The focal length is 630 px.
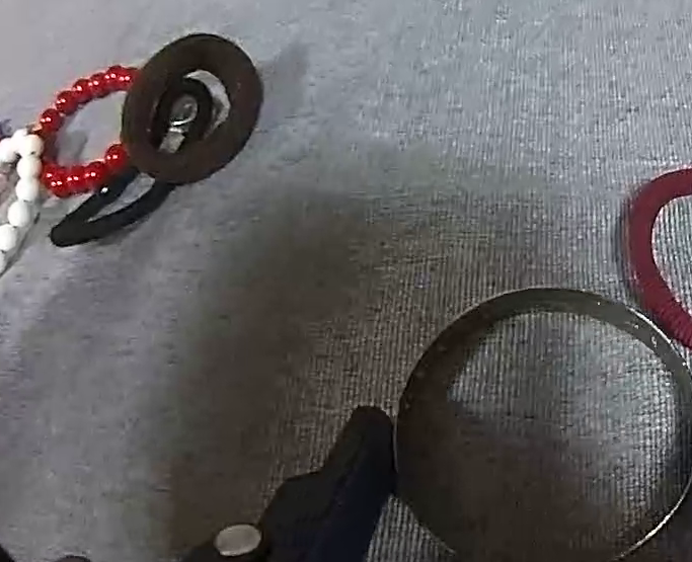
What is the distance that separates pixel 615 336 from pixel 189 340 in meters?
0.10

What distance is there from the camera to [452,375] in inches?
5.17

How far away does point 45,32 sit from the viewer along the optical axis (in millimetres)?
298

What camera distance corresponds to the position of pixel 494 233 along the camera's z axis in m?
0.15

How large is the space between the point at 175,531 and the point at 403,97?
13.2 centimetres

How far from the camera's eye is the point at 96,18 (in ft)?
0.91

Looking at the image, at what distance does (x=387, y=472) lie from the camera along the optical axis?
4.62 inches

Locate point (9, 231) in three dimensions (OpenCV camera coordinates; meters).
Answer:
(-0.124, -0.016, 0.201)

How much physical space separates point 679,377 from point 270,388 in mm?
91

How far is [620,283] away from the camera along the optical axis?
0.13m

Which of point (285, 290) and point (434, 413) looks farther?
point (285, 290)

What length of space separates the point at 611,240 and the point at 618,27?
82mm

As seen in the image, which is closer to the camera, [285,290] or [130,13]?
[285,290]

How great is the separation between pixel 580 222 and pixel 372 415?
2.69 inches

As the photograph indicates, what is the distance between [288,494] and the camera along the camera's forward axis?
0.317 ft

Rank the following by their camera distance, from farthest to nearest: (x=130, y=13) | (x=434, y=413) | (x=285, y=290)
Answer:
(x=130, y=13)
(x=285, y=290)
(x=434, y=413)

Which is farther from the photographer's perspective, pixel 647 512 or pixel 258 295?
pixel 258 295

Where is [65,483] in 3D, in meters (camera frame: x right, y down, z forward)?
(-0.078, 0.052, 0.148)

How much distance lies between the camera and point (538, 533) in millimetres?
110

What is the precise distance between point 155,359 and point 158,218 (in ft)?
0.15

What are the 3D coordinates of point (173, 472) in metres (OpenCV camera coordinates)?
(-0.043, 0.044, 0.140)

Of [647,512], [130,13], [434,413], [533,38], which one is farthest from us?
[130,13]

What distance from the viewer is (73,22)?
28.8cm
